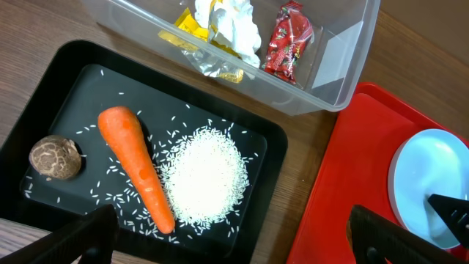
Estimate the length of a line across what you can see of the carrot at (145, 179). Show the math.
Real size ≈ 14.7 cm
Opposite edges: (110, 108), (171, 231)
Apparent size = √((171 - 110)² + (231 - 108)²) = 137 px
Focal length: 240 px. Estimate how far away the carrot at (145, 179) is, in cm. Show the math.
Distance = focal length · real size / apparent size = 240 · 14.7 / 137 = 25.8 cm
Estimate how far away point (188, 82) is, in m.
0.306
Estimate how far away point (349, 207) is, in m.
0.348
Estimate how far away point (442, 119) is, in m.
0.418
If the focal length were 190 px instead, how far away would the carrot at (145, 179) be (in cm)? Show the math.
Distance = focal length · real size / apparent size = 190 · 14.7 / 137 = 20.4 cm
